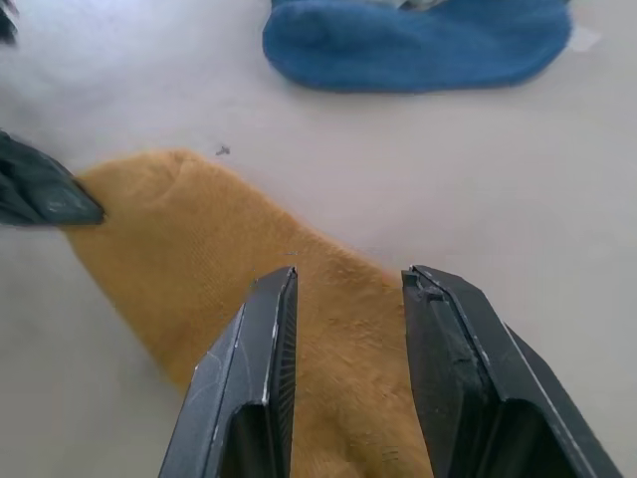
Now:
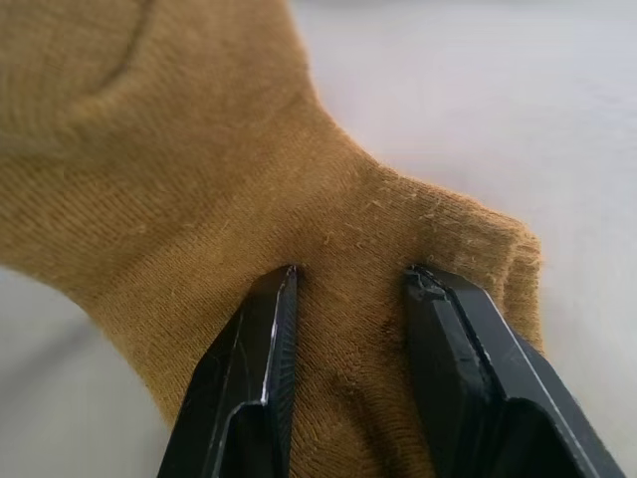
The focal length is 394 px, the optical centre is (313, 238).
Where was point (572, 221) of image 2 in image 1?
[523, 306]
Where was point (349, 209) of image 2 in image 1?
[343, 303]
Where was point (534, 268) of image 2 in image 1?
hidden
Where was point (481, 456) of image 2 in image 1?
on the gripper
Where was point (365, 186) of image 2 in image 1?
[355, 286]
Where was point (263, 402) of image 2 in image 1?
on the gripper
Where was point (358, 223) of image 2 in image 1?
[349, 314]
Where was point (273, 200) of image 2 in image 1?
hidden
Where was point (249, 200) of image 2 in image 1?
hidden
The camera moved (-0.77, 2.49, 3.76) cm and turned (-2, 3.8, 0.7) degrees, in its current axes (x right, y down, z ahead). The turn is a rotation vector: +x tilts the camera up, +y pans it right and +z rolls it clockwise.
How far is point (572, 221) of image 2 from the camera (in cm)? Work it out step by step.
Match in image 1: (523, 306)
Lens distortion: small
Corrected for the turn = (523, 306) rotated by (2, -3.8, -0.7) degrees = (490, 288)
Disparity in x = 490 - 572 = -82 px
Pixels from centre = 490 - 313 = 177 px
Depth = (focal length × move right - pixels from centre × move ahead) / disparity = (394 × (-0.77) - 177 × 3.76) / (-82) = (-303.38 - 665.52) / (-82) = -968.9 / (-82) = 11.8 cm
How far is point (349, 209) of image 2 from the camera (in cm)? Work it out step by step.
Match in image 1: (343, 303)
Lens distortion: small
Corrected for the turn = (343, 303) rotated by (2, -3.8, -0.7) degrees = (317, 289)
Disparity in y = 289 - 209 = 80 px
Pixels from centre = 289 - 238 = 51 px
Depth = (focal length × move down - pixels from centre × move ahead) / disparity = (394 × 2.49 - 51 × 3.76) / 80 = (981.06 - 191.76) / 80 = 789.3 / 80 = 9.9 cm
